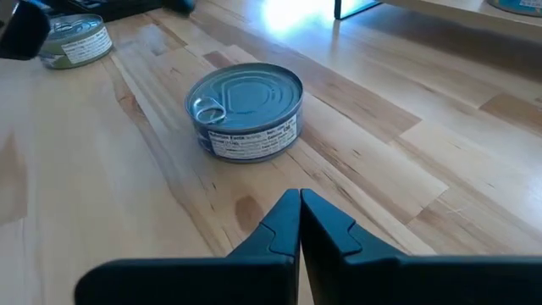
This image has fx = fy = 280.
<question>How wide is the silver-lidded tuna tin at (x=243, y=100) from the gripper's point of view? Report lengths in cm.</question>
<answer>around 7.8 cm</answer>
